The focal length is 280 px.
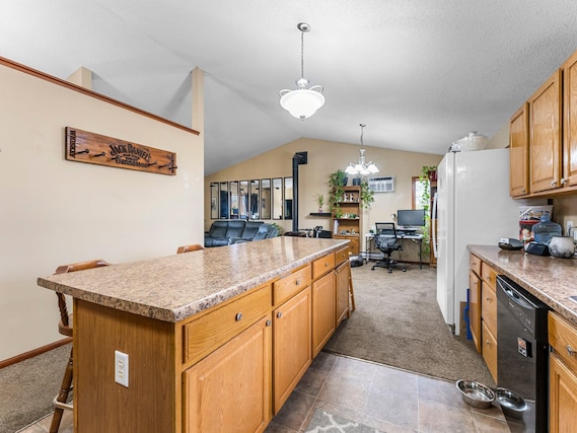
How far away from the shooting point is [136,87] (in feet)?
12.8

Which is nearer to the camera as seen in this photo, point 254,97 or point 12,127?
point 12,127

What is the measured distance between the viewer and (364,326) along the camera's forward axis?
9.44 feet

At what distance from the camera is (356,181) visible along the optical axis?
22.3ft

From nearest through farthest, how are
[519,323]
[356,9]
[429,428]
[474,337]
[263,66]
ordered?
1. [519,323]
2. [429,428]
3. [356,9]
4. [474,337]
5. [263,66]

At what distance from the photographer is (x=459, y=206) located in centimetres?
260

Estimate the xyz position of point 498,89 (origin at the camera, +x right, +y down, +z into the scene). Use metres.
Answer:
(1.93, -1.17, 2.56)

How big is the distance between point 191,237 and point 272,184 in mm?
4272

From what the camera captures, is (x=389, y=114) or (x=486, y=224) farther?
(x=389, y=114)

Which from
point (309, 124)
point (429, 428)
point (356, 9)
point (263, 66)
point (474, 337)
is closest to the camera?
point (429, 428)

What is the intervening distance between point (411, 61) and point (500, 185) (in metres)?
1.36

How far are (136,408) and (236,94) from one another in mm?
4429

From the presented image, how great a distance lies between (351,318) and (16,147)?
11.2 feet

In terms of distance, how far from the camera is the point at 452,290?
2679mm

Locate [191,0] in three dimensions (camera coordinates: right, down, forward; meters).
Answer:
(-0.82, -1.81, 2.35)

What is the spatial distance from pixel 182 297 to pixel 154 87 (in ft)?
13.4

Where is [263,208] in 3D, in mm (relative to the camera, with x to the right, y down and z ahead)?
(-731, -234, 8074)

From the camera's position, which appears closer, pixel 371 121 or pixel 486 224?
pixel 486 224

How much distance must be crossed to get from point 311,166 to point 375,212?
2028 mm

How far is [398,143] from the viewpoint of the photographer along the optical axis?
18.8 feet

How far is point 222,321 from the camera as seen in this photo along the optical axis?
1.05 m

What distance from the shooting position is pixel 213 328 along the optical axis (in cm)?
101

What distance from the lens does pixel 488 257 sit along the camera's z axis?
199 centimetres
